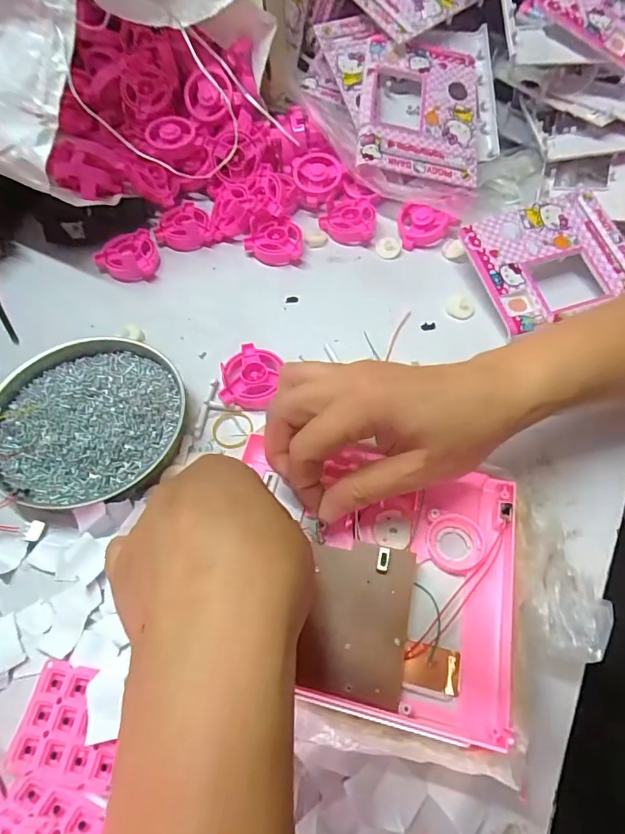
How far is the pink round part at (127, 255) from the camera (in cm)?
43.2
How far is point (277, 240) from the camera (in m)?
0.431
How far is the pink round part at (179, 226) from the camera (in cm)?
45.5
